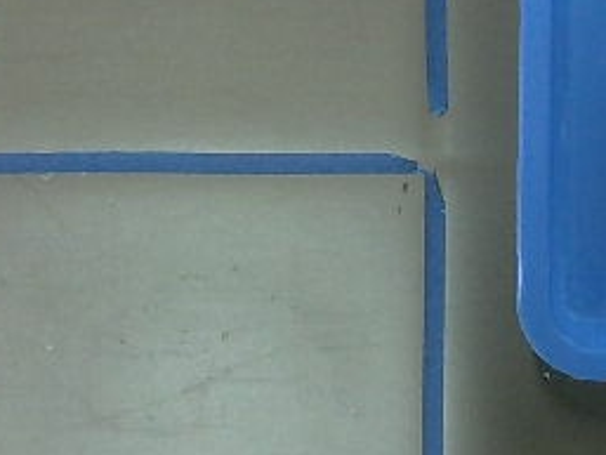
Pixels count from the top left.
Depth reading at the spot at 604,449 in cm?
Looks like 51.8 centimetres.
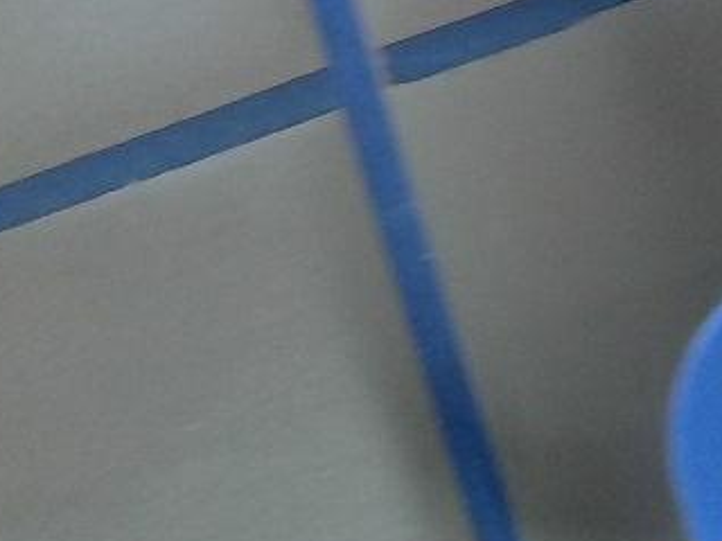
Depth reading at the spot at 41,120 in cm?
Looks like 26.1 centimetres.
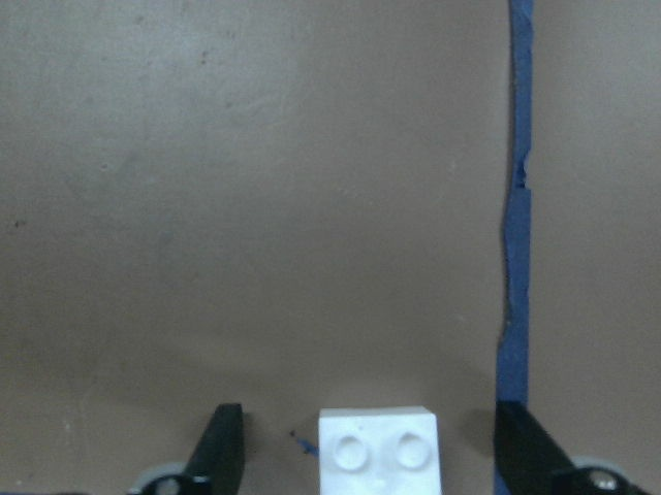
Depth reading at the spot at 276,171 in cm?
Looks like 16.1 centimetres.
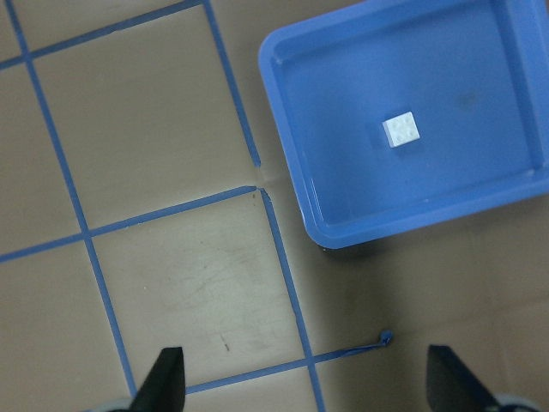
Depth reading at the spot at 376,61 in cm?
Looks like 49.8 centimetres.
